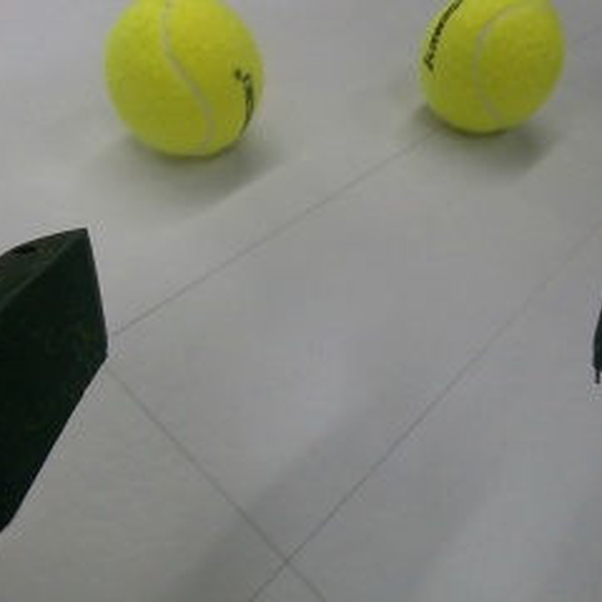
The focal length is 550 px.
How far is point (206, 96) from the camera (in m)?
0.21
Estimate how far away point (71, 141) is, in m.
0.25
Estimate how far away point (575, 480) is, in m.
0.16
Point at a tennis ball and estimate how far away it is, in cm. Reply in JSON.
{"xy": [184, 71], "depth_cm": 20.5}
